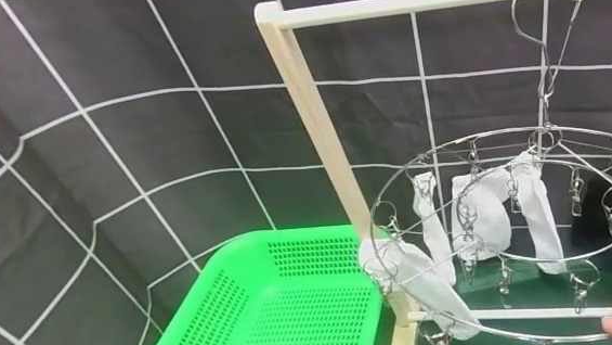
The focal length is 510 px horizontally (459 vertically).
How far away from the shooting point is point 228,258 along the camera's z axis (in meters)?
0.74

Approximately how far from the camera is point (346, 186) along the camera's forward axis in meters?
0.49

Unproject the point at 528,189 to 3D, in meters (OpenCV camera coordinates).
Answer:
(0.256, 0.018, 0.558)

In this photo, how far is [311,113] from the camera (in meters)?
0.45

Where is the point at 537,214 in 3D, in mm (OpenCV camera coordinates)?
(276, 53, 573)

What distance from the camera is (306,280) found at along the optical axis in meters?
0.78

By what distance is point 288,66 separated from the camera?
41.6 centimetres

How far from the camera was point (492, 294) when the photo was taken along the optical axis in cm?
64.8

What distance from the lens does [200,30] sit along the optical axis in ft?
1.89

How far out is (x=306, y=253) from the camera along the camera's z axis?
784mm

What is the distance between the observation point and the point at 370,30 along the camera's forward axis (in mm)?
522
